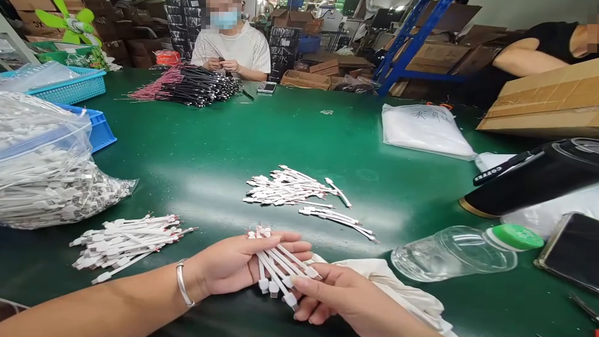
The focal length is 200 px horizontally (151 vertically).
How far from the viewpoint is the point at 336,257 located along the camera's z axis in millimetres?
318

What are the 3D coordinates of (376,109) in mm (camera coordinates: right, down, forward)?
(291, -314, 940)

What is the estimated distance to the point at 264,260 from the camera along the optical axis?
230mm

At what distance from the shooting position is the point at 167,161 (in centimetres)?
40.3

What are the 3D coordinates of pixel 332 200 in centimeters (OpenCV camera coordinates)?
(6.2, 8.9, 42.7)

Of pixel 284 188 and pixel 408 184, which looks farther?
pixel 408 184

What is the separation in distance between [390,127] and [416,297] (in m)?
0.64

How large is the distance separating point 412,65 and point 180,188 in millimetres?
2278

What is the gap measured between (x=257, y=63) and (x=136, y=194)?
114.3cm

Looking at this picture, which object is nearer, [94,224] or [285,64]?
[94,224]

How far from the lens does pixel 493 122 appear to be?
87.0cm

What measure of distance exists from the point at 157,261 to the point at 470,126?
1177 mm

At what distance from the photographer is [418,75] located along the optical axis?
2046 millimetres

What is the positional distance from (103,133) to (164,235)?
1.303ft

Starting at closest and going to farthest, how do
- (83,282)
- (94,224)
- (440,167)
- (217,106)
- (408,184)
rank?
1. (83,282)
2. (94,224)
3. (408,184)
4. (440,167)
5. (217,106)

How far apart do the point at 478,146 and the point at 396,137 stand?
0.30 meters

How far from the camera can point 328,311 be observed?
223 mm

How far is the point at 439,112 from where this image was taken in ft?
2.82

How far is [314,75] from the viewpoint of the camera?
2.23 m

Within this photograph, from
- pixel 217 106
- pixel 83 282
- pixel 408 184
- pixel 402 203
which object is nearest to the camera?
pixel 83 282

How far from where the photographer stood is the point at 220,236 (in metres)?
0.29

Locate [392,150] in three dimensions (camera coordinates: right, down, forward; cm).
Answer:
(25.6, -6.6, 67.3)

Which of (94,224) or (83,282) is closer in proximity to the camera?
(83,282)
